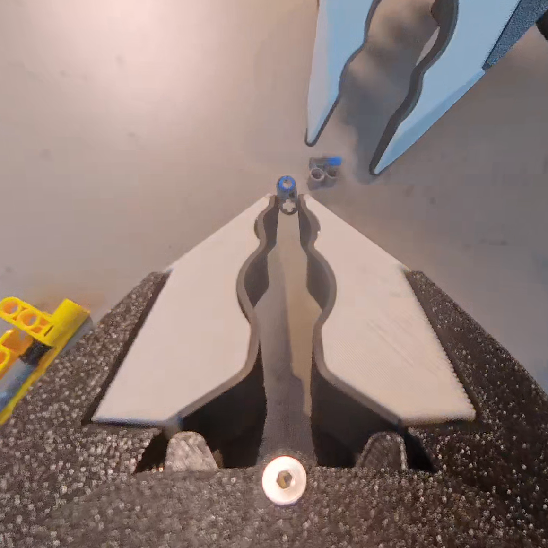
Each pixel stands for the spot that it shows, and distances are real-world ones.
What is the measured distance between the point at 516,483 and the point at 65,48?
0.795ft

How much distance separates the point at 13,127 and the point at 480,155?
0.793ft

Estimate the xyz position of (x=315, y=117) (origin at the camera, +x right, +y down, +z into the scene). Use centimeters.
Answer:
(2.0, -7.5, 17.4)

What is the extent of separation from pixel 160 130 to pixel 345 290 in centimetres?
14.2

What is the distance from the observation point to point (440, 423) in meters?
0.07

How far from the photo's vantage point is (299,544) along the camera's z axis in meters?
0.05

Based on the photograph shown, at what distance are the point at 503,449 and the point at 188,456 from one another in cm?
4.9

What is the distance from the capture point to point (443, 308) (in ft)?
0.28

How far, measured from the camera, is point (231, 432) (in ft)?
0.25

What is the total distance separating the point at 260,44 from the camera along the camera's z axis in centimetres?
20.8

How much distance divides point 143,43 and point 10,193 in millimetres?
102

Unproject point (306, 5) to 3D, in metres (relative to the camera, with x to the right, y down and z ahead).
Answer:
(0.020, -0.167, 0.221)

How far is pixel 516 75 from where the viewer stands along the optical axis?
0.23m

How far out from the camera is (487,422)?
0.06 meters

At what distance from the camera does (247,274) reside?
98 millimetres

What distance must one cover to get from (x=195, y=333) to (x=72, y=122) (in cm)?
15.2

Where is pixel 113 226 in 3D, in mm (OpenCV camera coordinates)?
(-70, -22, 171)

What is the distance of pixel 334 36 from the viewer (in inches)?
6.01
